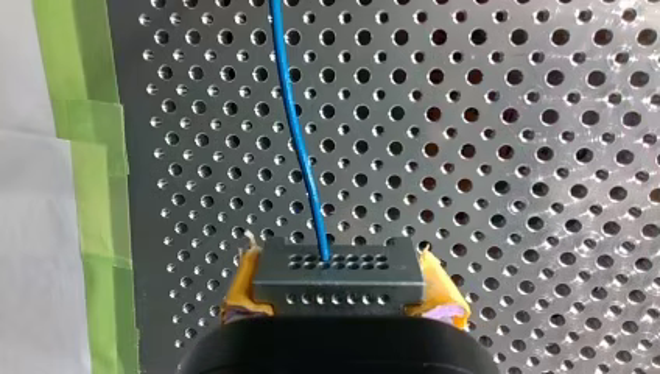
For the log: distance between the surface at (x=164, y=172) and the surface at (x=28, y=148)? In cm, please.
about 10.0cm

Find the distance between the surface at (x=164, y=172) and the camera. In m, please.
about 0.304m

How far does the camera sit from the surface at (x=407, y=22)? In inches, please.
about 9.9in

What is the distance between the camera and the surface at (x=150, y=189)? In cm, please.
about 30.9cm

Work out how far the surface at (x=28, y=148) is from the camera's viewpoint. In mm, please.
about 319mm

